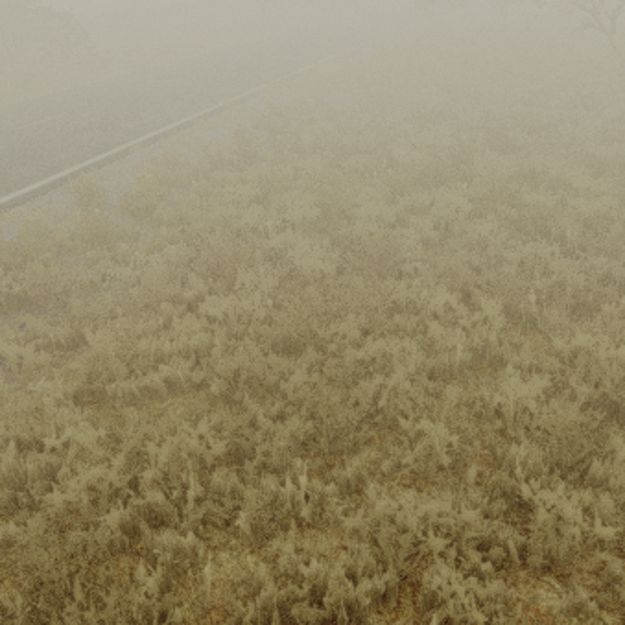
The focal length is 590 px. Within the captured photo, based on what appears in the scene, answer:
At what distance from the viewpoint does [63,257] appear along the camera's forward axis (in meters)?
8.68

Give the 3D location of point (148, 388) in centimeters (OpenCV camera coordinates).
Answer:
(-162, 71, 601)

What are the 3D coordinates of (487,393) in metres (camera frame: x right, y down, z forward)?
(1.55, 0.69, 5.30)

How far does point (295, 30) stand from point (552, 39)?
1797cm

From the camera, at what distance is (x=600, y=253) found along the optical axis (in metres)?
7.48

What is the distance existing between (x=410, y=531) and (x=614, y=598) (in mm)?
1255

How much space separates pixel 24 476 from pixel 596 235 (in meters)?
7.72

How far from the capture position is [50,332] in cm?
673

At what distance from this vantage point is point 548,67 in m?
20.0

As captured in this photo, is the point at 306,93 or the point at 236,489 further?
the point at 306,93

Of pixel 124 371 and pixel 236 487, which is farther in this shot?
pixel 124 371

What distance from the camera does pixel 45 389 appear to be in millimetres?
5925

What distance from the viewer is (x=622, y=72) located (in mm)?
18182

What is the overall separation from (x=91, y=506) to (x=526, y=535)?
3.11 metres

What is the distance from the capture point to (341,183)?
33.0 ft

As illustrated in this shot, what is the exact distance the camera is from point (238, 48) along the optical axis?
1124 inches

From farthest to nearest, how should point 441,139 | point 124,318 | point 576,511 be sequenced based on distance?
point 441,139 → point 124,318 → point 576,511

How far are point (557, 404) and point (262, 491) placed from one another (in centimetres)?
257

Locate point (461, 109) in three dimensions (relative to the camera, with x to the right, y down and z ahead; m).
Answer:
(3.90, -5.33, 14.77)

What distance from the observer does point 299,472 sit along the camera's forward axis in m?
4.75

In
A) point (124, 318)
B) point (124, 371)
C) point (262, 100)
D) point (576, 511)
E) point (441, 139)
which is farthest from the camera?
point (262, 100)

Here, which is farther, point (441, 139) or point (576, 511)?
point (441, 139)

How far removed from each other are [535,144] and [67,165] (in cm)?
950
